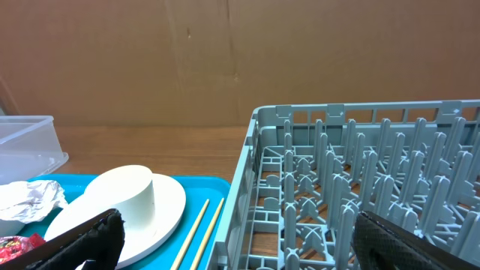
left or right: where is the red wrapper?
Left.
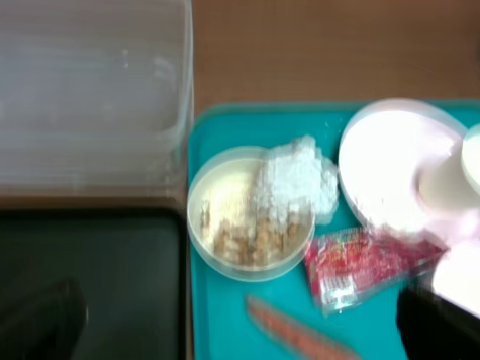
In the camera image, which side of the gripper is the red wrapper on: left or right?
Right.
